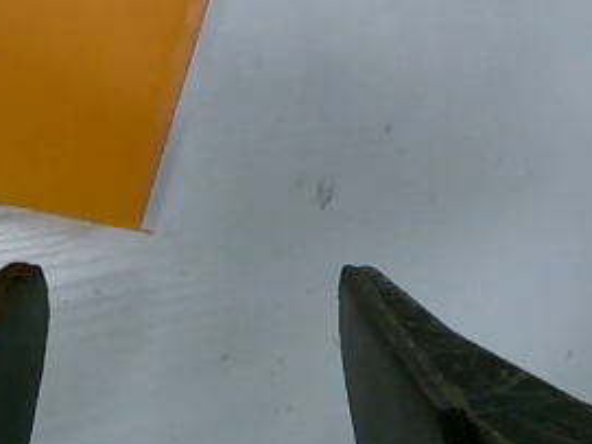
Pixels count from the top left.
Q1. Which of the spot at pixel [411, 414] and the spot at pixel [466, 40] is the camera farther from?
A1. The spot at pixel [466, 40].

Q2. Is the spot at pixel [204, 171] farther from the camera than the spot at pixel [542, 51]? (yes/no)
A2. No.

Q3. How far do you reckon the spot at pixel [466, 40] is from the spot at pixel [97, 250] (cm)?
A3. Roughly 12.7 cm.

Q4. Please compute the straight-line distance between the spot at pixel [46, 77] and the spot at pixel [204, 171]. Answer in cm.
A4. Roughly 4.7 cm.

Q5. What distance is the spot at pixel [97, 250] from the camera at (cm)?
A5. Roughly 17.7 cm.

Q6. For this image, is the camera closer to the spot at pixel [475, 283] or not, when compared with the spot at pixel [46, 77]? (yes/no)
A6. No.

Q7. Give me the direct distance from the spot at pixel [542, 51] to the spot at pixel [475, 283]. Answer in cm.
A7. Roughly 7.7 cm.

